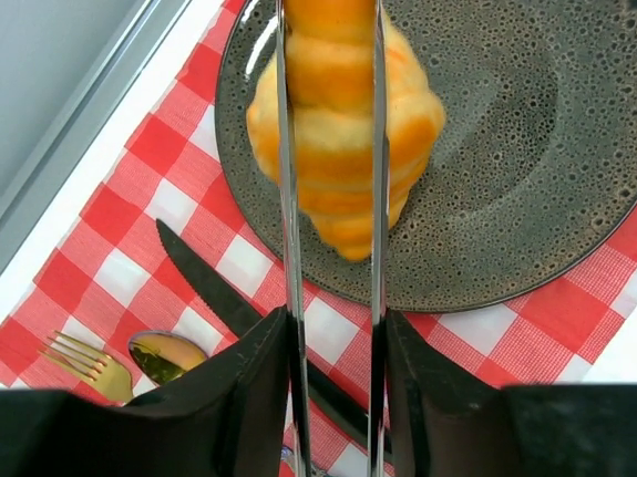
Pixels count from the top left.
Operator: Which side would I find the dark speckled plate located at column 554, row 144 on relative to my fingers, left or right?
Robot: My answer: right.
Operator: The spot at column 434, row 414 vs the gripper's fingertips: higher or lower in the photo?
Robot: In the photo, the spot at column 434, row 414 appears lower than the gripper's fingertips.
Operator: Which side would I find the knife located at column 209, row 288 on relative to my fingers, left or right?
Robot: My answer: left.
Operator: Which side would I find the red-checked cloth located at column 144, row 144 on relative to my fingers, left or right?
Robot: My answer: left.
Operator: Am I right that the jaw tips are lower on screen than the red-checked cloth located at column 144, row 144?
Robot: Yes.
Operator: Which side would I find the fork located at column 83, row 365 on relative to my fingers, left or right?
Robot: My answer: left.
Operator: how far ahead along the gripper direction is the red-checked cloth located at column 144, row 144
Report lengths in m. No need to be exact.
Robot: About 0.17 meters.
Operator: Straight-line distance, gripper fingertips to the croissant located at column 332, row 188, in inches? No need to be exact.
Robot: My estimate: 2 inches.
